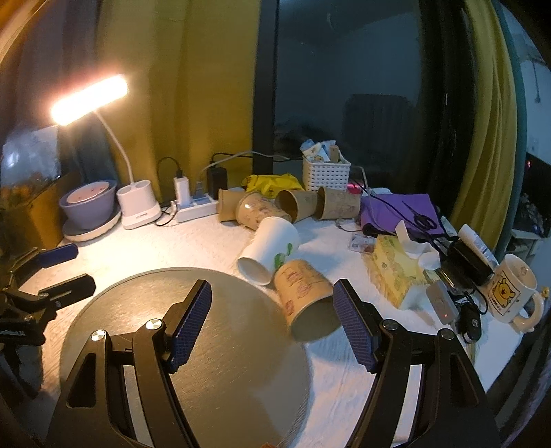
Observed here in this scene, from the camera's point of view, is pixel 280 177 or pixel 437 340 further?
pixel 280 177

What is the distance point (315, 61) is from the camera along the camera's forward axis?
495 mm

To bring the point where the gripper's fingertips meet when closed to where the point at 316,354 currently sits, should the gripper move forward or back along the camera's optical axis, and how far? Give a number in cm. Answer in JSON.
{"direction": "forward", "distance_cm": 6.7}

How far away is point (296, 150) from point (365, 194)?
24.4 cm

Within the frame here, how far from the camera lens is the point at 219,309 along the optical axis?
246 mm

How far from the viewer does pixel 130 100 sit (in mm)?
317

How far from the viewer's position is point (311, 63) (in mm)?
494

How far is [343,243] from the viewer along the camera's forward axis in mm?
379

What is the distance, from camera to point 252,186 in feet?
1.572

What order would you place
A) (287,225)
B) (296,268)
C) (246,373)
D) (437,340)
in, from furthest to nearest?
(287,225) > (296,268) > (246,373) > (437,340)

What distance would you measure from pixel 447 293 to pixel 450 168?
0.832 meters

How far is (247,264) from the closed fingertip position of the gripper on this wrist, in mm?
162

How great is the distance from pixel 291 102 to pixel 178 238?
1.511 ft

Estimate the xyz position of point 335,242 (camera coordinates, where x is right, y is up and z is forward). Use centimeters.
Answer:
(11.6, -3.2, 38.4)

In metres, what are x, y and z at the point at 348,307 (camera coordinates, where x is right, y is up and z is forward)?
(0.037, -0.040, 0.093)

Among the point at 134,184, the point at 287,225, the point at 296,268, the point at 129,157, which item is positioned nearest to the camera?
the point at 296,268

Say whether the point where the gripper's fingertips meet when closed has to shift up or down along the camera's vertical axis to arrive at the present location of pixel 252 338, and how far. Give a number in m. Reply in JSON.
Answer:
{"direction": "down", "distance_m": 0.090}

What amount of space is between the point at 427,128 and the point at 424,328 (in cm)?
96.7

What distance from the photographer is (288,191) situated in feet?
1.344

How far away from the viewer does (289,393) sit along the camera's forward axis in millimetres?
156

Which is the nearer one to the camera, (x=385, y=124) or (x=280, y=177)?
(x=280, y=177)

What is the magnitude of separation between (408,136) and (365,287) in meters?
0.941

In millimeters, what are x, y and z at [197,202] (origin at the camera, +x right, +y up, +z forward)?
(-173, 51, 462)

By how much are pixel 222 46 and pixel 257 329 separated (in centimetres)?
50.3

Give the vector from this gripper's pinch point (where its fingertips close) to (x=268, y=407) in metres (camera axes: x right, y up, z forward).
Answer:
(-0.005, -0.133, 0.013)

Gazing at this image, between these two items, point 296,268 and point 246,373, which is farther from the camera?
point 296,268

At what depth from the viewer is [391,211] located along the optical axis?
0.418 metres
